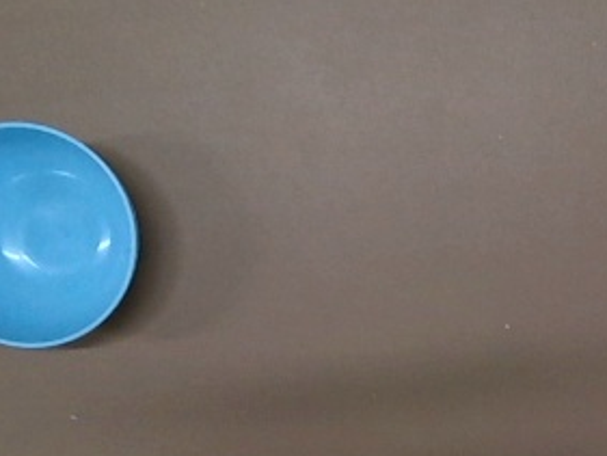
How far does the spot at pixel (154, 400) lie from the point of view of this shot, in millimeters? 582 mm
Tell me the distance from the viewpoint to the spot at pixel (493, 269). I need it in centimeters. 55.6 cm
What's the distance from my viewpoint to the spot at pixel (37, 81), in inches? 23.0 in
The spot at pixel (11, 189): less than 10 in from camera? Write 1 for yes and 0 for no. 0
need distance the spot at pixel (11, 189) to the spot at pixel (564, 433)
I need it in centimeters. 40.0 cm
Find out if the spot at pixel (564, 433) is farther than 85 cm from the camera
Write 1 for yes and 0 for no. 0
